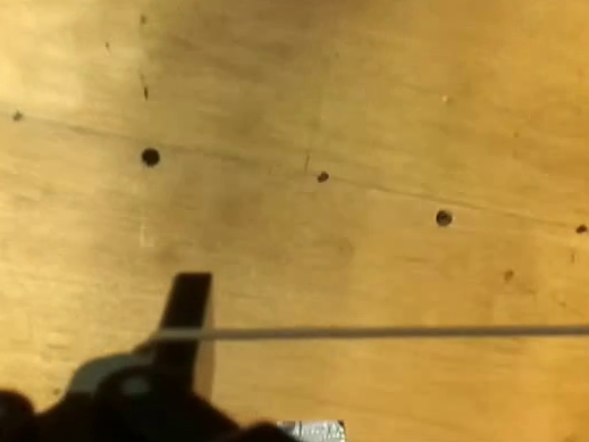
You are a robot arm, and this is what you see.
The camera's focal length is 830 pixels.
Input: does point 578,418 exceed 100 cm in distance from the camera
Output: Nope
